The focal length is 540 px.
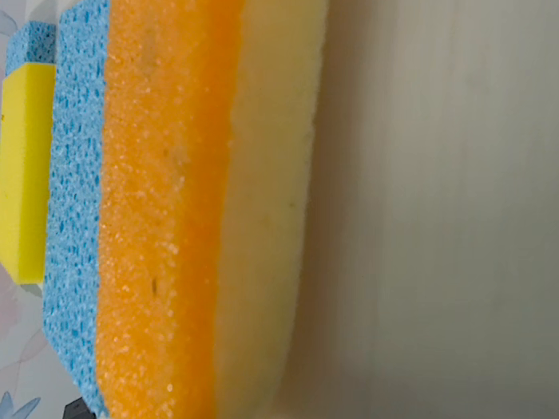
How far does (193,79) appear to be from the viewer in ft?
0.26

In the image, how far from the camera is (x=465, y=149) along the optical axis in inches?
2.88

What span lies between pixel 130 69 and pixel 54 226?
0.11m

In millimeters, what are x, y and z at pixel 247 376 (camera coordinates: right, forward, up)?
(-6, 89, -25)

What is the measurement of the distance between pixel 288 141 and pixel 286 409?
0.05 meters

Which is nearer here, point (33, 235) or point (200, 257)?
point (200, 257)

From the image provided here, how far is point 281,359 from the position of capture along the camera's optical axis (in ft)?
0.30

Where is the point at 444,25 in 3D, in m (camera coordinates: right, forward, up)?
(0.021, 0.074, 0.023)

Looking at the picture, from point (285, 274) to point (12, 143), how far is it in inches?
7.34

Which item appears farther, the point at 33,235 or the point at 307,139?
the point at 33,235

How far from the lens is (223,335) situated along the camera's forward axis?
0.281 feet

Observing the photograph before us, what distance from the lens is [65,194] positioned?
186 mm

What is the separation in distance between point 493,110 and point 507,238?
0.57 inches

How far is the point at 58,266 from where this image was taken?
192 millimetres

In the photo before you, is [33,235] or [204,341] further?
[33,235]

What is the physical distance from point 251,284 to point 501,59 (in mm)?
46

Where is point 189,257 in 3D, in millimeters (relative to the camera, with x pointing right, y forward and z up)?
(-15, 83, -7)

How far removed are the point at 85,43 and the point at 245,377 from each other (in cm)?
12.5

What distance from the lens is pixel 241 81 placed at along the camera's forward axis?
0.08 m

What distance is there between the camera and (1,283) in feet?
2.17

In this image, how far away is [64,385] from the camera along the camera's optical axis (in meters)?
0.72
